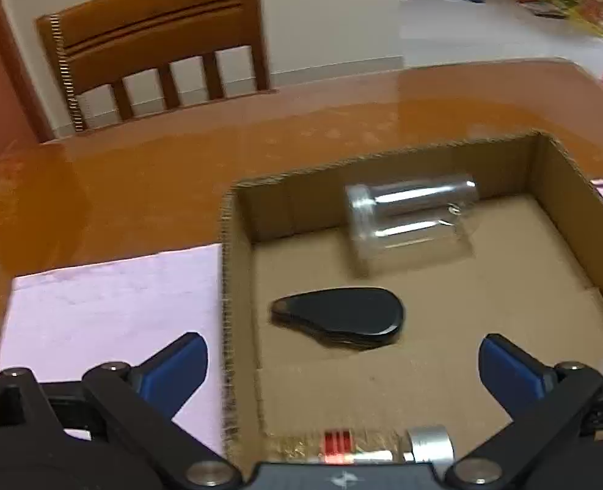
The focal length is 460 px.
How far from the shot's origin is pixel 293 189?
329 mm

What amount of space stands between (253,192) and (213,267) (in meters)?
0.077

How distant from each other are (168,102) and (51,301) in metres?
0.505

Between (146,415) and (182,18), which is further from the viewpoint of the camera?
(182,18)

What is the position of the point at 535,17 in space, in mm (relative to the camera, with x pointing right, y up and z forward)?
(1571, 1560, 2530)

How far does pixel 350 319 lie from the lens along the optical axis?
0.285 meters

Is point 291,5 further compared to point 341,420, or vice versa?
point 291,5

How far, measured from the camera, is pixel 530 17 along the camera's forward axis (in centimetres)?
253.8

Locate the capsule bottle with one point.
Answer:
(371,445)

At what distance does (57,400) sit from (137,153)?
17.83 inches

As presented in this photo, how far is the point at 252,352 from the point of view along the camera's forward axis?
27.9 centimetres

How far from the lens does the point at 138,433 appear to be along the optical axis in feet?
0.243

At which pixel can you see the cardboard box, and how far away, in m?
(563,163), 0.296 m

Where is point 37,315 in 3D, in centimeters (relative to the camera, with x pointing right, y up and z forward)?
(-23.4, -6.3, 35.1)

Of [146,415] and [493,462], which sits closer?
[493,462]

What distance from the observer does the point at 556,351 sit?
254 millimetres

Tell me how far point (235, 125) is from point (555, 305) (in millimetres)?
382

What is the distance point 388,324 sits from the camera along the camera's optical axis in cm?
27.9

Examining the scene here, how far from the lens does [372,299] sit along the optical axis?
0.959 ft
